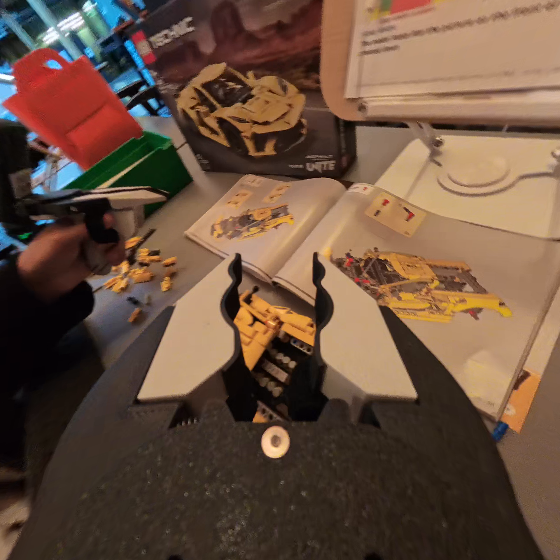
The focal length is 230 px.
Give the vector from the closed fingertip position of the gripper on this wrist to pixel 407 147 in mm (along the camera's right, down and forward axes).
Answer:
(211, -203, 236)

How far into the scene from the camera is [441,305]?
0.780ft

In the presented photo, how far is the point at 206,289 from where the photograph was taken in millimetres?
102

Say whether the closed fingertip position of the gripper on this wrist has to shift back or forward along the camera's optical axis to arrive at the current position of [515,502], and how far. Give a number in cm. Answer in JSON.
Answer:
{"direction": "back", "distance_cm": 10.8}

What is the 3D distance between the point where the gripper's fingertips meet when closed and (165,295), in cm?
31.0

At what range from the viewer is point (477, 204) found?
28.6 centimetres

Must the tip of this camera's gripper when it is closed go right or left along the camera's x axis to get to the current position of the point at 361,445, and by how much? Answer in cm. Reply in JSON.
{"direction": "right", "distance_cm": 1.8}

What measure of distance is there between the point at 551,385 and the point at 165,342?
273 mm

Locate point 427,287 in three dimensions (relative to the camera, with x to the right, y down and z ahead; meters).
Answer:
(0.158, 0.008, 0.252)

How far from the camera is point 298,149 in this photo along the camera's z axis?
403 millimetres

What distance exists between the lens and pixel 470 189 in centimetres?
29.6

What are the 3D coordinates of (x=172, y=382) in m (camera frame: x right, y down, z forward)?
(-0.030, 0.029, 0.065)

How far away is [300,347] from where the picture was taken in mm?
221

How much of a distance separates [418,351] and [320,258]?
6.6 centimetres

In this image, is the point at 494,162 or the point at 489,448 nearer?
the point at 489,448

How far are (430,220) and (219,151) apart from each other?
0.443 m

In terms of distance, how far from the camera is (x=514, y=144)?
0.314 metres

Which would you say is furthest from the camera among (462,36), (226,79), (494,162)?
(226,79)

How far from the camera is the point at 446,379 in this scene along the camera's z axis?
0.217 feet

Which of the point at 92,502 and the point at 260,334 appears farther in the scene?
the point at 260,334

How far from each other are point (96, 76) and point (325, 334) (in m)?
1.218

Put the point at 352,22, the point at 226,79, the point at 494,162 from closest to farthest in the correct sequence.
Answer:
1. the point at 352,22
2. the point at 494,162
3. the point at 226,79

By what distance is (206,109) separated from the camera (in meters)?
0.445

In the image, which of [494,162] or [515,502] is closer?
[515,502]

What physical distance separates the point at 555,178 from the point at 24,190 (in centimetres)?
63.2

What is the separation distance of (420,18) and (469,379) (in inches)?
11.96

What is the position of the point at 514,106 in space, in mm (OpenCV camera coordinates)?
(167, -124, 167)
